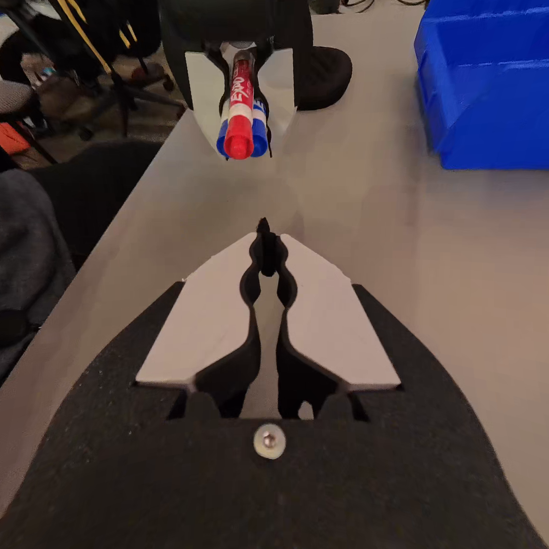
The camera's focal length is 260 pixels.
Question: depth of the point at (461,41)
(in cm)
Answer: Somewhere near 31.2 cm.

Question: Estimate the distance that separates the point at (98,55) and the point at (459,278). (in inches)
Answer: Just about 62.4 in.

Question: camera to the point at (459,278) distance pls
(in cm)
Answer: Depth: 22.4 cm.

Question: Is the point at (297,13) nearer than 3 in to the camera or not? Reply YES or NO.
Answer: NO.

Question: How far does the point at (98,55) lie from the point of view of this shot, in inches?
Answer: Estimated at 42.3 in.

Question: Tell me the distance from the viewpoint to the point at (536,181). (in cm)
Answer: Roughly 25.4 cm.

